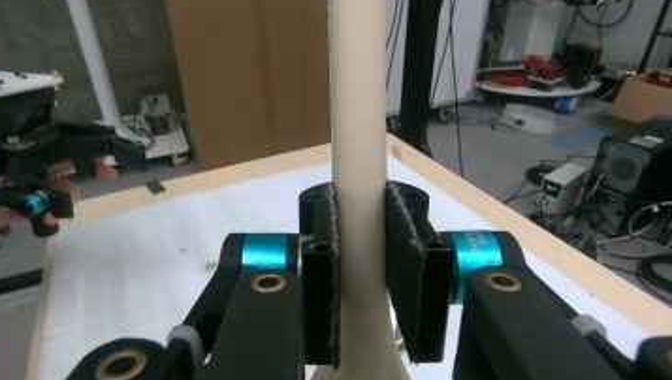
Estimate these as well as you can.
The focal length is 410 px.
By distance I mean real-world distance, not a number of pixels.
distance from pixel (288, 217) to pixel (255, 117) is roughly one hundred fifty-nine centimetres
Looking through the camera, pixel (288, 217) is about fifty-four centimetres away.
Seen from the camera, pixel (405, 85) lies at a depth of one hundred fifty-two centimetres.
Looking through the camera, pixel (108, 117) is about two hundred seven centimetres away.
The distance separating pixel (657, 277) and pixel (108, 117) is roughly two hundred forty-three centimetres.
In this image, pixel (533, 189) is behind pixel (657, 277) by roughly fifty-three centimetres.
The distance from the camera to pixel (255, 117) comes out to two hundred four centimetres.
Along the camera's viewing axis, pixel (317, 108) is two hundred sixteen centimetres out.
